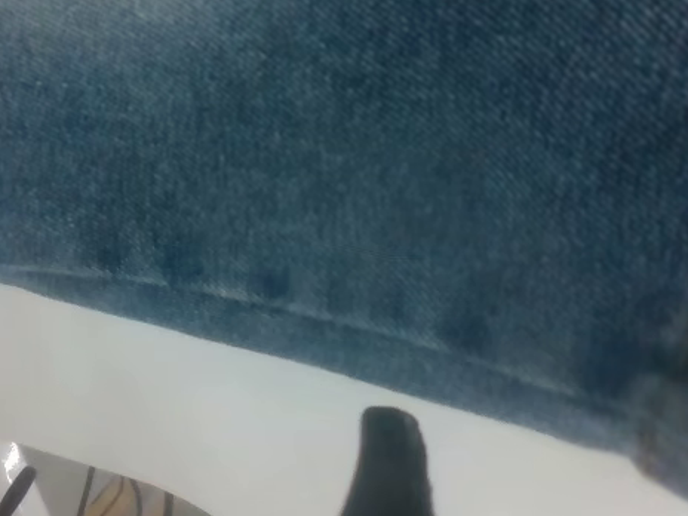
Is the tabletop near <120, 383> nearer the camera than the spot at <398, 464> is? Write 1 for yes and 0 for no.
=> 0
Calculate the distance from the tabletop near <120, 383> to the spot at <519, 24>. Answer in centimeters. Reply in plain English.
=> The distance of the tabletop near <120, 383> from the spot at <519, 24> is about 12.0 centimeters.
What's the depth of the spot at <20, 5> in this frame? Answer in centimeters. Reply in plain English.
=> The estimated depth of the spot at <20, 5> from the camera is 12.7 centimeters.
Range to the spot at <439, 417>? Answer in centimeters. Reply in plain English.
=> In this image, the depth of the spot at <439, 417> is roughly 16.2 centimeters.
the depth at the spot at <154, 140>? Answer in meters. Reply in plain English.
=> Measured from the camera, the spot at <154, 140> is 0.133 meters away.
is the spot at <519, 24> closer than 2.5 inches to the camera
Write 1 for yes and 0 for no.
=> 0
